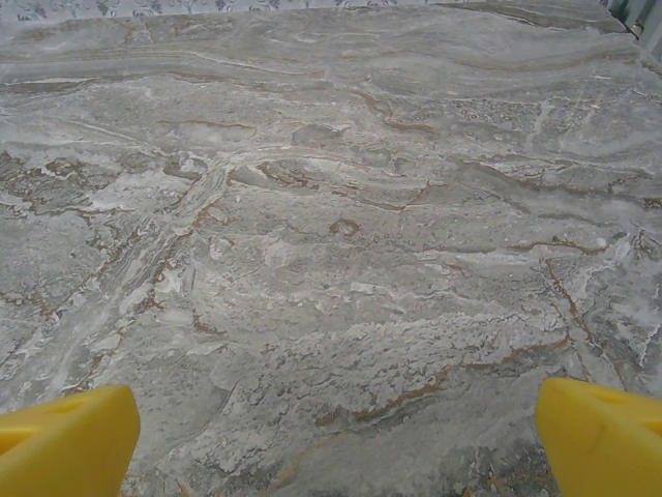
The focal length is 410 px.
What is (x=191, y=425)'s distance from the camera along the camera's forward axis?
0.489 ft

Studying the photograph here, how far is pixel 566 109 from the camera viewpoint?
261 millimetres

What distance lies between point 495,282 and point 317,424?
100 millimetres

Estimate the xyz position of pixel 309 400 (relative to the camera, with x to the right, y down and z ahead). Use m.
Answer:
(-0.009, 0.057, 0.153)

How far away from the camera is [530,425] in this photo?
14.5 cm

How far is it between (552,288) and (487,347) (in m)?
0.04

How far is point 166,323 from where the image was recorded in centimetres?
17.5

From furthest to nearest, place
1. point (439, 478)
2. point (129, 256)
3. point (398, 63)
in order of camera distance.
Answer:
point (398, 63), point (129, 256), point (439, 478)

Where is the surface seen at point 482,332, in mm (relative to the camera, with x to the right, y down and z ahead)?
(62, 35, 167)

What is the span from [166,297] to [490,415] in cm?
14.4

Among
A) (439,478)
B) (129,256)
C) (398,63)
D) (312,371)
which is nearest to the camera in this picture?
(439,478)

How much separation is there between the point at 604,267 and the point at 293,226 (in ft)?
0.49

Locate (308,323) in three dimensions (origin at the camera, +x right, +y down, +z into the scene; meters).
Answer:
(-0.010, 0.032, 0.173)

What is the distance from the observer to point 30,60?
1.063ft

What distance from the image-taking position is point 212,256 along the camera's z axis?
196 millimetres

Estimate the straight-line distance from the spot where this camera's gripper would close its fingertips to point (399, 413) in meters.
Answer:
0.07

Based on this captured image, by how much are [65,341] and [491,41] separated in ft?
1.15

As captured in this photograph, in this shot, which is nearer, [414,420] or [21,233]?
[414,420]

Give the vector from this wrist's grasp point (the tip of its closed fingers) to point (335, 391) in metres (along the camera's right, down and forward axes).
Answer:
(0.000, 0.019, 0.061)

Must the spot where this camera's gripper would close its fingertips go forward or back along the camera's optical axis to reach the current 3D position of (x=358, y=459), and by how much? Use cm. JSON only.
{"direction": "forward", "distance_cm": 4.7}

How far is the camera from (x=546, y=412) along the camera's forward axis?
0.09 m

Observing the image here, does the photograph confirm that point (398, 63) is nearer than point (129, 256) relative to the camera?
No

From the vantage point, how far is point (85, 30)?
0.36 m

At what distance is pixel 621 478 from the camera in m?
0.07

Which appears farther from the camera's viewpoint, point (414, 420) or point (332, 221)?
point (332, 221)

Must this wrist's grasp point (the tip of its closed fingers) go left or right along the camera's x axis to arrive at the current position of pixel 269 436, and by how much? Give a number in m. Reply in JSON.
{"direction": "left", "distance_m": 0.024}
